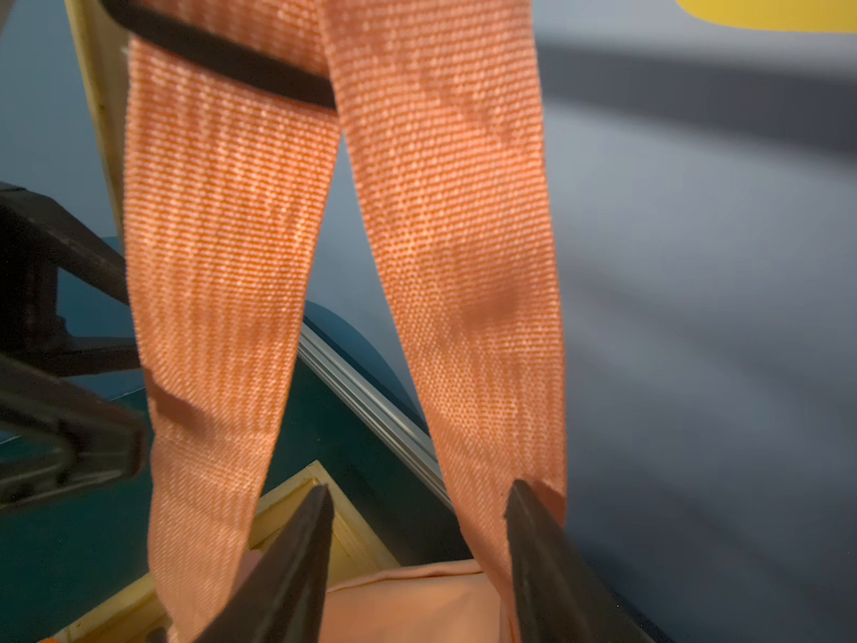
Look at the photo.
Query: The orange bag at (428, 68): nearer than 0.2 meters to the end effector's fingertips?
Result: Yes
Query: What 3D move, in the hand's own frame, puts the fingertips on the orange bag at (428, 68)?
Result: Left by 0.001 meters / up by 0.095 meters / forward by 0.020 meters
